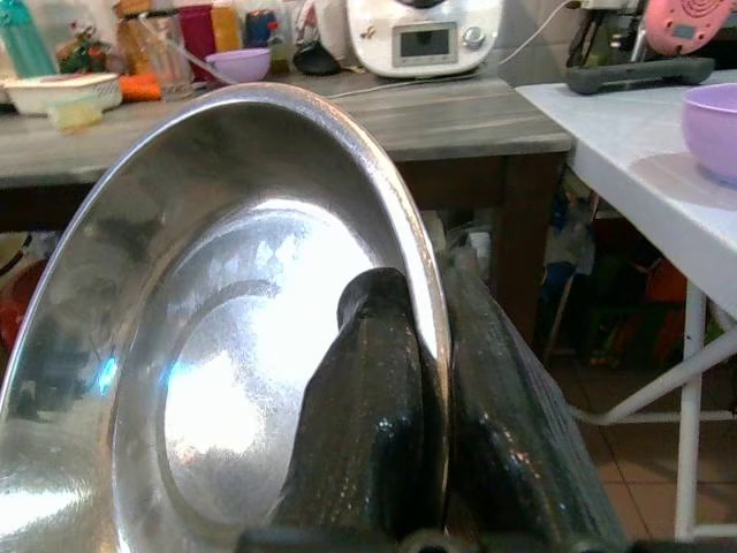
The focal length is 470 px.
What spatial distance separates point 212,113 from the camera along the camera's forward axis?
12.5cm

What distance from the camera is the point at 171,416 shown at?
161 mm

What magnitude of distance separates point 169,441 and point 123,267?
0.063m

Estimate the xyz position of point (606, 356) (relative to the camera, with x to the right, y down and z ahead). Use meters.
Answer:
(0.555, 0.207, 1.094)

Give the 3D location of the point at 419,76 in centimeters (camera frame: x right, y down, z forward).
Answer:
(9.2, -35.2, 85.6)

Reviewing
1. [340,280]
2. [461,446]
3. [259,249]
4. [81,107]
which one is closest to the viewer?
[461,446]

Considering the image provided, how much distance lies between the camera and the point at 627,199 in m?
0.427

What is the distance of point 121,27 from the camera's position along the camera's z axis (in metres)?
1.038

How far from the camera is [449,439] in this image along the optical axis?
0.066 meters

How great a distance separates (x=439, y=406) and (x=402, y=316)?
0.050ft

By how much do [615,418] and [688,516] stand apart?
172mm

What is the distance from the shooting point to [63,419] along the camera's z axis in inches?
6.36

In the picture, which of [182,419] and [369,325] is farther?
[182,419]

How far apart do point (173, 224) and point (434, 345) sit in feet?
0.414

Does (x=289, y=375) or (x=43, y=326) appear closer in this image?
(x=289, y=375)

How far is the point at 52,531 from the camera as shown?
0.148m

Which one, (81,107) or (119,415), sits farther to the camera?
(81,107)

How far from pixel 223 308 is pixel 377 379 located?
11.1 cm

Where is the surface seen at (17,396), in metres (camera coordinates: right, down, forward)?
(-0.117, 0.043, 0.155)

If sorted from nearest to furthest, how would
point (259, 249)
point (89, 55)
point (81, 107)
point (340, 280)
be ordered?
point (340, 280)
point (259, 249)
point (81, 107)
point (89, 55)

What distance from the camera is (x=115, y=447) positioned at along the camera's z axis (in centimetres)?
16.4

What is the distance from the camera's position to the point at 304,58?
103.7 centimetres
